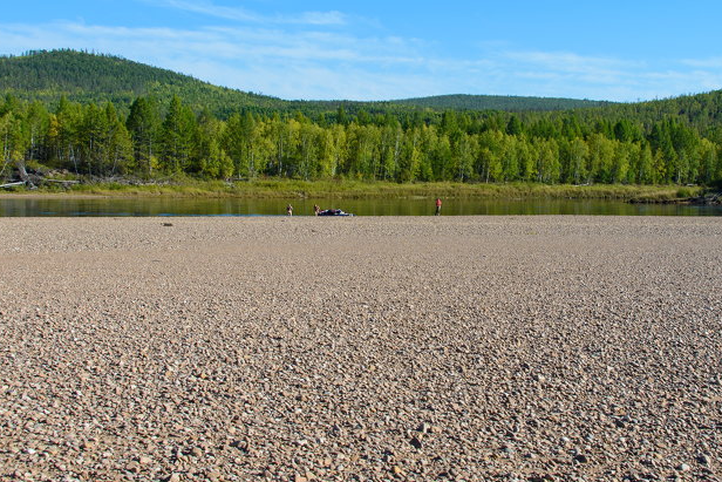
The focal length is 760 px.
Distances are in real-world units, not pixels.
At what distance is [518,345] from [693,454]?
4479 millimetres

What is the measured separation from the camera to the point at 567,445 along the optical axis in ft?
25.1

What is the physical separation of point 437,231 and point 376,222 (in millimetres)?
8729

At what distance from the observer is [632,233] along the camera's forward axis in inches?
1333

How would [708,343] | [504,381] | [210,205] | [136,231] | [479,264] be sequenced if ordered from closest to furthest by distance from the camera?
1. [504,381]
2. [708,343]
3. [479,264]
4. [136,231]
5. [210,205]

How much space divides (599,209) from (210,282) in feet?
170

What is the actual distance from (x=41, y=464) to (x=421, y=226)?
3192 centimetres

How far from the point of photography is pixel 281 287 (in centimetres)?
1742

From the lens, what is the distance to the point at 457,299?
1558 centimetres

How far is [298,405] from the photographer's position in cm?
903

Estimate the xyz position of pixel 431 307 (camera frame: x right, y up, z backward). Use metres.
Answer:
(1.40, -1.28, -14.66)

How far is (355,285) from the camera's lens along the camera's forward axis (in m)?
17.6

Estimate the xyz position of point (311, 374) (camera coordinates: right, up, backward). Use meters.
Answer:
(-0.62, -1.75, -10.27)

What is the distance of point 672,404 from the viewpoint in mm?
8752

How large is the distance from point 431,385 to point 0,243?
76.8 ft

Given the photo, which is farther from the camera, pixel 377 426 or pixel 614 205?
pixel 614 205

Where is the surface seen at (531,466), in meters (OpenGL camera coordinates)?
(1.62, -2.11, -7.15)

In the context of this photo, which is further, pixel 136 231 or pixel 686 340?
pixel 136 231

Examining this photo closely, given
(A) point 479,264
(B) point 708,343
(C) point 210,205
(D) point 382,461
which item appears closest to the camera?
(D) point 382,461

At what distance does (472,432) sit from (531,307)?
6.99 m

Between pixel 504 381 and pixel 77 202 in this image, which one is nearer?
pixel 504 381

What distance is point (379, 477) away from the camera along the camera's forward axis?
6977 mm

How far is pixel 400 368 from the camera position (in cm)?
1048
